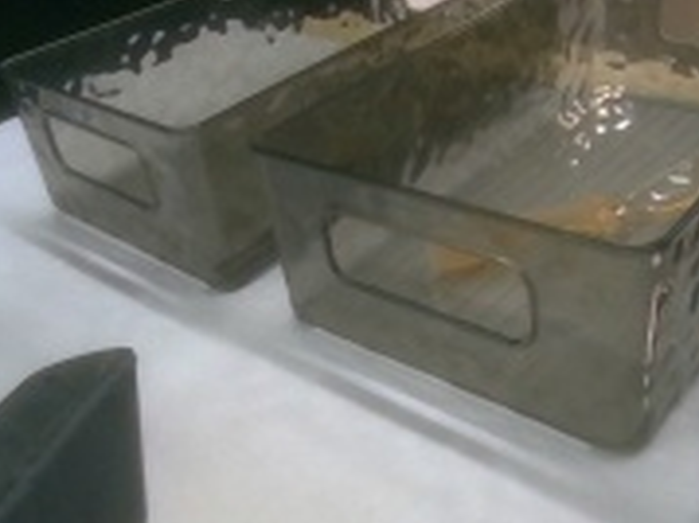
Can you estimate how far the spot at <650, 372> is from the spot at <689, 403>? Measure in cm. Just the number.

4.3

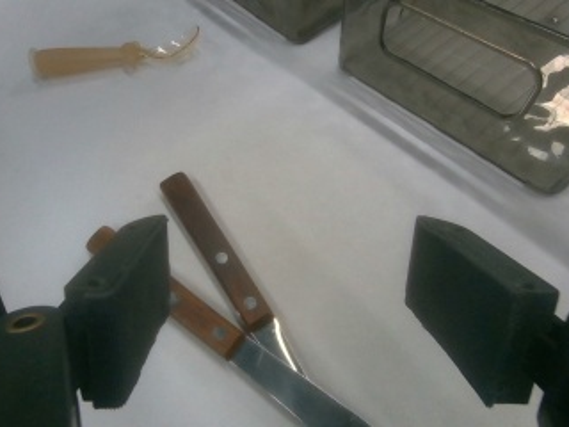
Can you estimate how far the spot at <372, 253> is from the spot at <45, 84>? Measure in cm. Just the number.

26.3

